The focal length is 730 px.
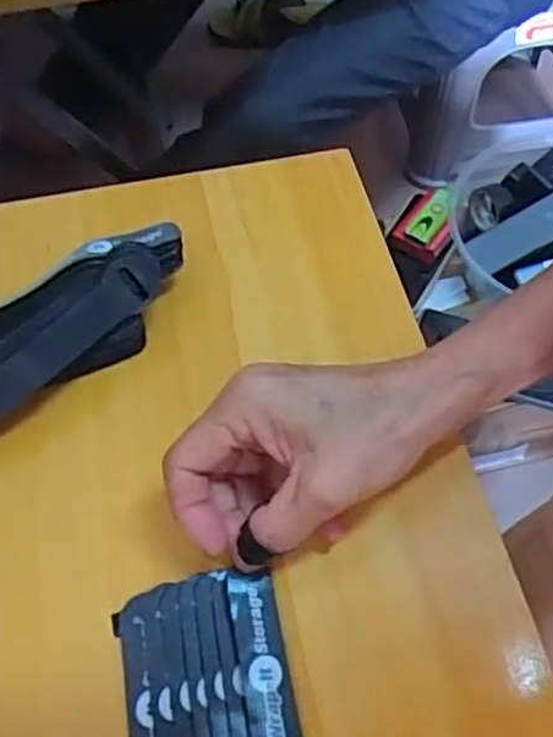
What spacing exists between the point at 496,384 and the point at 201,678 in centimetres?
16.4

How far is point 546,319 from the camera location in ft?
0.99

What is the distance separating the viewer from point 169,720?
0.29 meters

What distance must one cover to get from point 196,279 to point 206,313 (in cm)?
2.1

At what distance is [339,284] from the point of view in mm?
409

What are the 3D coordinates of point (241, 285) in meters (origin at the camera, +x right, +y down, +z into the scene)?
(-0.019, -0.047, 0.406)

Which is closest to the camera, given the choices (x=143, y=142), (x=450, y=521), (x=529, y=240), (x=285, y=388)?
(x=285, y=388)

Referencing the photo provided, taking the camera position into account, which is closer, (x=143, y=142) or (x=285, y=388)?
(x=285, y=388)

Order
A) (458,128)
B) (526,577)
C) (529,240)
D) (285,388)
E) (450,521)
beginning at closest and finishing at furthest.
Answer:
1. (285,388)
2. (450,521)
3. (526,577)
4. (529,240)
5. (458,128)

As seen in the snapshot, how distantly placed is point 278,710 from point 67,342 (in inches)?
7.22

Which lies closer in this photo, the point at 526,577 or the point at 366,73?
the point at 526,577

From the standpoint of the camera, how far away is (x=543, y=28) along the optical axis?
2.926 ft

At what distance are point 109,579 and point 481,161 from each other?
937 mm

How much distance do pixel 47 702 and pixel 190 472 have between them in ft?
0.33

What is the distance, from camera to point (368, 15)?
2.393 ft

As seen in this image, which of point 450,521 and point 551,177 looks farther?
point 551,177

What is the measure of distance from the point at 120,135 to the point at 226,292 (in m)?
0.83

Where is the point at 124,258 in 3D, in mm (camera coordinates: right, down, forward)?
(-75, -56, 366)

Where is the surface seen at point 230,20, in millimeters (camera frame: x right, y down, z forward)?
(-84, -631, 1270)

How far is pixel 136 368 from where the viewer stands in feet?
1.23

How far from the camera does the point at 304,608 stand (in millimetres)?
311

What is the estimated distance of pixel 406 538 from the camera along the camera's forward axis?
0.32m

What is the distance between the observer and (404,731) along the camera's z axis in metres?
0.29
